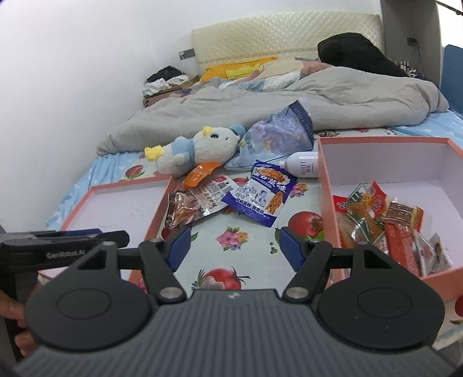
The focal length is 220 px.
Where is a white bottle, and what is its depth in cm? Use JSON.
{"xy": [301, 164], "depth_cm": 45.3}
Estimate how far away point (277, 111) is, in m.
0.634
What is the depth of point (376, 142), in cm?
35.8
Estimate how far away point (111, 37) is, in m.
1.248
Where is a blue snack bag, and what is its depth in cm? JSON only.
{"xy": [262, 197], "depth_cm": 42.9}
